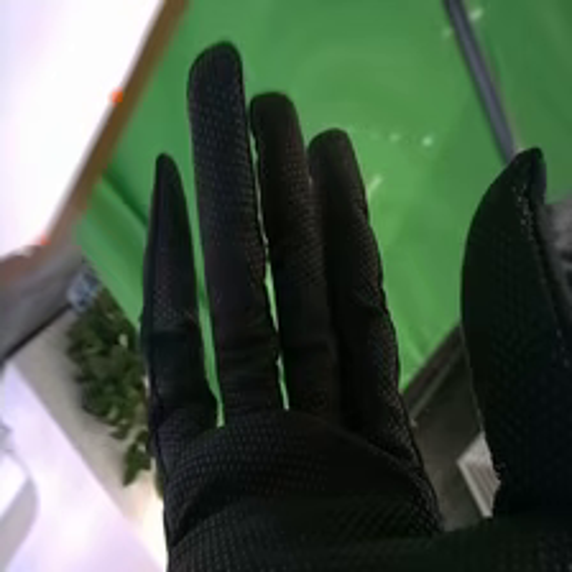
Let me know whether the surface at (466, 190) is farther from the camera than 2 m. (yes/no)
No.
how far apart the surface at (47, 391) and the surface at (88, 289)
Roughly 0.55 m.
Judging from the image, how far is the surface at (353, 111) from the surface at (466, 190)?
Roughly 0.53 m.
Which is nearer in depth, the surface at (6, 361) or the surface at (432, 220)?
The surface at (432, 220).
Is the surface at (353, 111) less than 3 m away from where the picture was taken? (yes/no)
Yes.
